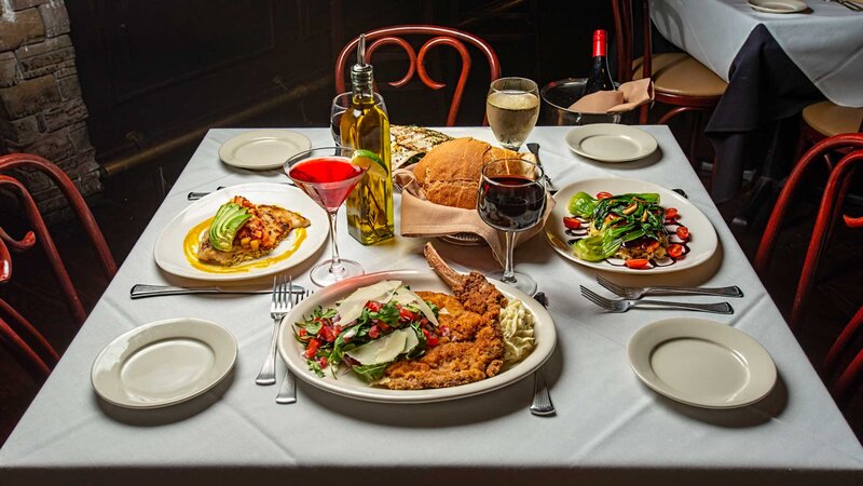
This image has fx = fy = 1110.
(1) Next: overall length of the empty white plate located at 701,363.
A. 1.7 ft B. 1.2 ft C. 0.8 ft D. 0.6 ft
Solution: D.
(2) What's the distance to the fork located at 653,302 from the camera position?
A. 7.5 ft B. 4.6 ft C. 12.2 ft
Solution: B.
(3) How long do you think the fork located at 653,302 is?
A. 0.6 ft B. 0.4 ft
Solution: A.
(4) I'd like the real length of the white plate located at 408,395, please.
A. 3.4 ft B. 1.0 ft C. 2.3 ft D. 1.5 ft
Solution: B.
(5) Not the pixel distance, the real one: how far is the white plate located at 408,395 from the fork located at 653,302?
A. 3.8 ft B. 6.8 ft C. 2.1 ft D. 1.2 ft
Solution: D.
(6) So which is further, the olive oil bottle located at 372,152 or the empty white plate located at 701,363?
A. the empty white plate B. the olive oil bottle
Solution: B.
